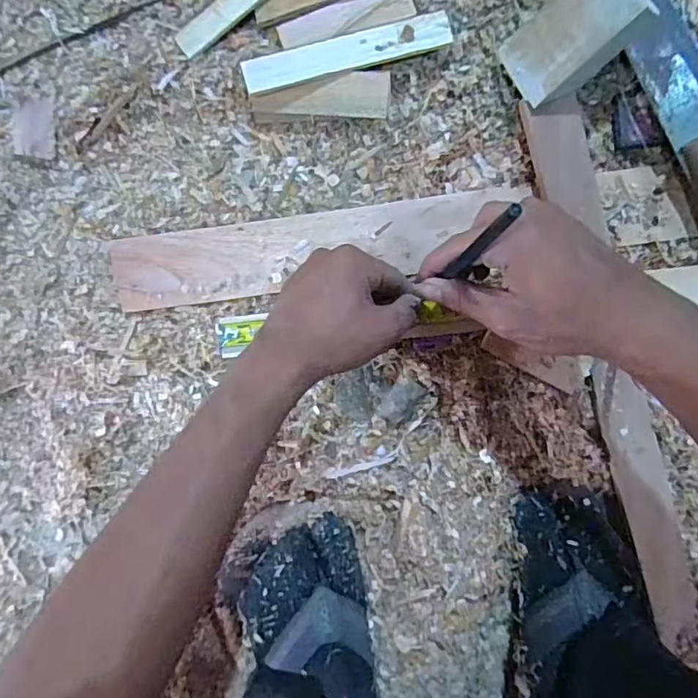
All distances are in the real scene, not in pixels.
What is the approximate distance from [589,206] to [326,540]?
1.062 feet

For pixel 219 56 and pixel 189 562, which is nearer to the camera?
pixel 189 562

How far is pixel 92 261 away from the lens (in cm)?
41.0

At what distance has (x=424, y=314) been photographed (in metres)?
0.390

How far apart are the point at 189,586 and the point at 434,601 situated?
0.235 metres

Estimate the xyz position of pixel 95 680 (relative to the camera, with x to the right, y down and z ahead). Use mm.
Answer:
(-113, 148, 230)

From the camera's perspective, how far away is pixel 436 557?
42.0 centimetres

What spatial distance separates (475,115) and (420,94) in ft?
0.148

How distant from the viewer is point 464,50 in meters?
0.399

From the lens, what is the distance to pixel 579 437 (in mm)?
412

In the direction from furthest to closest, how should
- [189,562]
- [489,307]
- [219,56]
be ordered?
[219,56], [489,307], [189,562]

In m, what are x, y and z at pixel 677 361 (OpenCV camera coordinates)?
(0.168, 0.006, 0.270)

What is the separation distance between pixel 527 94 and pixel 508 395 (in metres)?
0.221

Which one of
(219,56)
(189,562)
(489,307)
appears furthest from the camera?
(219,56)

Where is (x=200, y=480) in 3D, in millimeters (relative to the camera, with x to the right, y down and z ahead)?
(-79, 70, 275)

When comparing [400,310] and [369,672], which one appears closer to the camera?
[400,310]

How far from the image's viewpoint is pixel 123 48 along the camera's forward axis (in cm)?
39.0

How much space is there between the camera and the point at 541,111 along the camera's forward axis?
0.377 meters

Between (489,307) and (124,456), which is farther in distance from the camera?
(124,456)

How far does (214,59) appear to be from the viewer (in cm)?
39.4

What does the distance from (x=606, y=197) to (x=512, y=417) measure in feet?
0.602

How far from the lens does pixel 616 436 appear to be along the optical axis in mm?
412

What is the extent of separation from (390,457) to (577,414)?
0.496 ft
